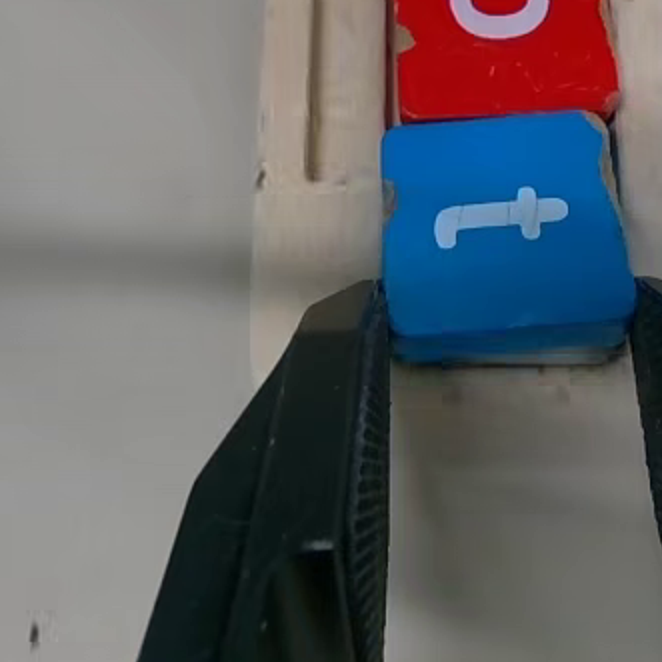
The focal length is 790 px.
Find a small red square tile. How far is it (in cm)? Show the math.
Position in the image: (503, 35)
Opposite edges: (395, 23), (607, 16)
Size in pixels = √((607 - 395)² + (23 - 16)²) = 212 px
Real size ≈ 3.0 cm
Depth = focal length · real size / size in pixels = 790 · 3.0 / 212 = 11.2 cm
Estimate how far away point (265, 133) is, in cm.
11.6
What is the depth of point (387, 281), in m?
0.092
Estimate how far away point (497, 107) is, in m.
0.107
